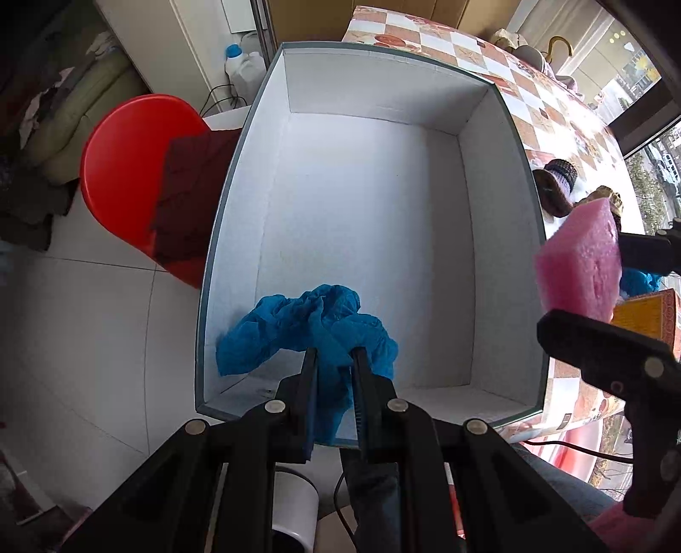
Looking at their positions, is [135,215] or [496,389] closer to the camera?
[496,389]

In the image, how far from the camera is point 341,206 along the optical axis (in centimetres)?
22.7

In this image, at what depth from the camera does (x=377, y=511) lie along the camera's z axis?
0.278 m

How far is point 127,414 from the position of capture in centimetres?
70.3

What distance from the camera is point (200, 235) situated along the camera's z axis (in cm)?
47.4

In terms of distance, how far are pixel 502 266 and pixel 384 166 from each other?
0.145m

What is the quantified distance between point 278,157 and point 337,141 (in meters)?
0.062

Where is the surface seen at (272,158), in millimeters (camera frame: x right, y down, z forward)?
(-56, -119, 211)

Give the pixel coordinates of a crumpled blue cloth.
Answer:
(307, 328)

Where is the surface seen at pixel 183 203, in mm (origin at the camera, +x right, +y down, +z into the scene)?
(-319, -183, 468)

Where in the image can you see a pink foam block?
[583, 264]

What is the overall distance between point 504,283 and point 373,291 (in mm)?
110

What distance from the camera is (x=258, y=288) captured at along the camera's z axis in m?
0.212

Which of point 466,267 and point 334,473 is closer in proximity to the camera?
point 466,267

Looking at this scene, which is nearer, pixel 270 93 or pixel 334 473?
pixel 270 93

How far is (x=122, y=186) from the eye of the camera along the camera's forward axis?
1.173ft

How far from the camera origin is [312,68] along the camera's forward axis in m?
0.169

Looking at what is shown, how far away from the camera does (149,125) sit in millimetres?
342

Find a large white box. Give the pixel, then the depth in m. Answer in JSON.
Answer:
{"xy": [375, 238], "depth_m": 0.224}

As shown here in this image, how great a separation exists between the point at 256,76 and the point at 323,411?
1.026 meters

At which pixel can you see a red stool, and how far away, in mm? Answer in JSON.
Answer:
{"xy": [128, 170], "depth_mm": 356}
